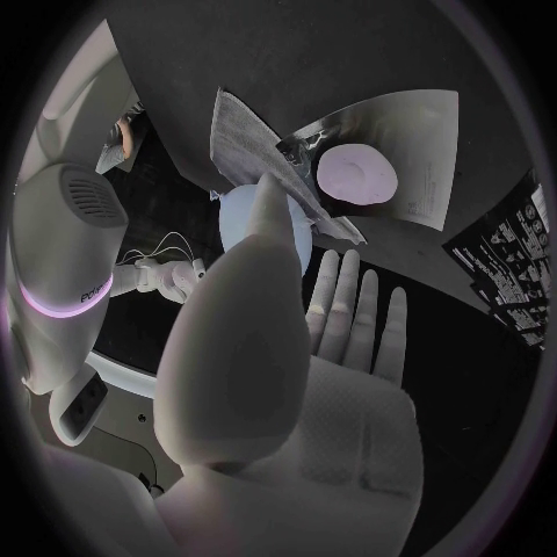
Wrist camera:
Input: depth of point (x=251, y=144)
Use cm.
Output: 20.2 cm.
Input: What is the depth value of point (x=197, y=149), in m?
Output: 0.293 m.
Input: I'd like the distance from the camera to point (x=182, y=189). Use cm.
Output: 109.8 cm.
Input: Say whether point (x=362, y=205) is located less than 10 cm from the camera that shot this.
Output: Nope.
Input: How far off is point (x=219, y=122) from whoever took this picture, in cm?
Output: 17.6 cm.
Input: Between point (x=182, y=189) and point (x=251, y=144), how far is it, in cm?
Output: 126.2 cm.
